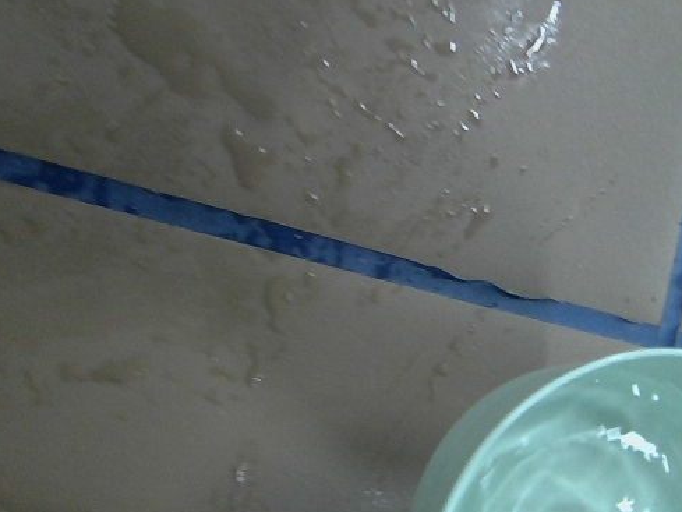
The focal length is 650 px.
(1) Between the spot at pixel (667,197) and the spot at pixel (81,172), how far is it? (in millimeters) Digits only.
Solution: 229
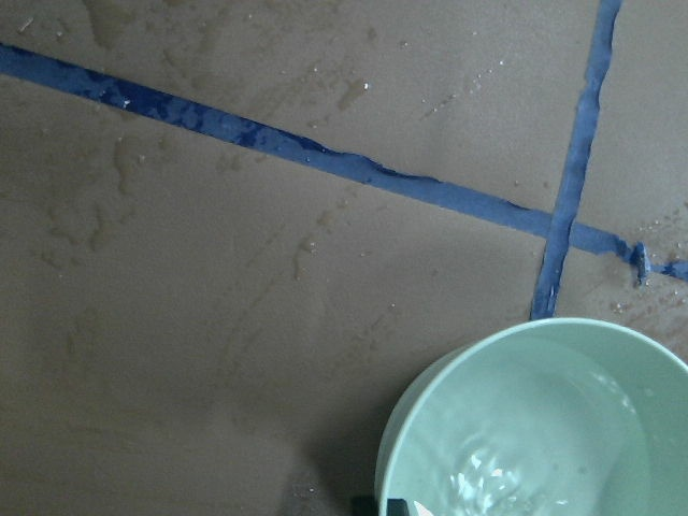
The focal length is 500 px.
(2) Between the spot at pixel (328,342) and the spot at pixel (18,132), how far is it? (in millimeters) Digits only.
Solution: 128
